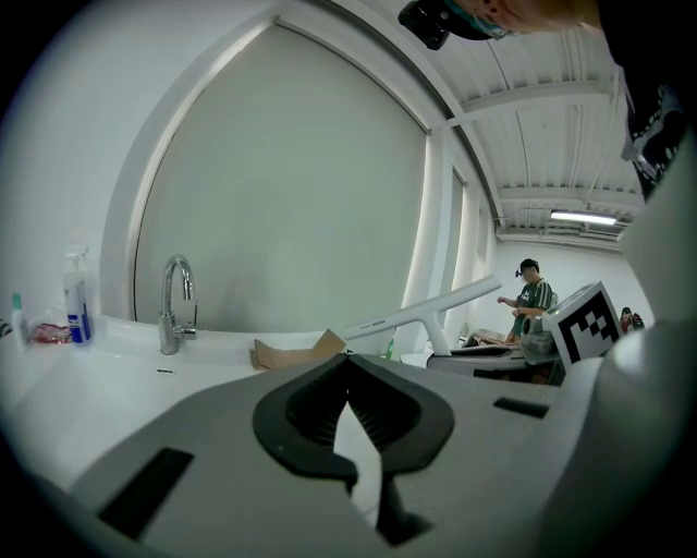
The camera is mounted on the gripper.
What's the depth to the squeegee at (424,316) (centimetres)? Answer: Estimated at 20.3cm.
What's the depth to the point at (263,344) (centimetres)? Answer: Estimated at 45.6cm.
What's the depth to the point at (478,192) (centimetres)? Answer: Estimated at 175.3cm.
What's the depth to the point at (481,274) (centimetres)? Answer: Estimated at 228.1cm.
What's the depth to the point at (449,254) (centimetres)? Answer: Estimated at 171.8cm.
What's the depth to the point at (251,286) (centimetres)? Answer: Estimated at 62.3cm.
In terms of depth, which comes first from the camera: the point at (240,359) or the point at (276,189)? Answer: Pretty sure it's the point at (240,359).
